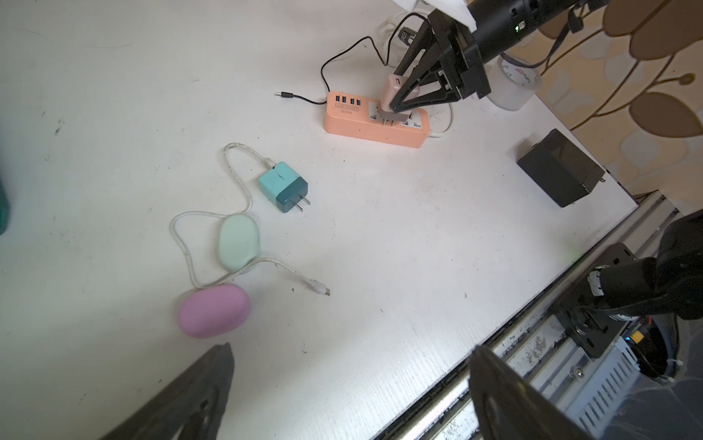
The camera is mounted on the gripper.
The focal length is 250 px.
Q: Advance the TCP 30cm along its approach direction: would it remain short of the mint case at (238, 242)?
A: No
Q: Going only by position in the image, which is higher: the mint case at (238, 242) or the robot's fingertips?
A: The mint case at (238, 242)
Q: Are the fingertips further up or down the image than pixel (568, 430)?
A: Up
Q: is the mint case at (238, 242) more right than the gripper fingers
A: No
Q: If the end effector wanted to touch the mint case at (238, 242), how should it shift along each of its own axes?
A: Left by 11.6cm, down by 4.9cm and forward by 15.7cm
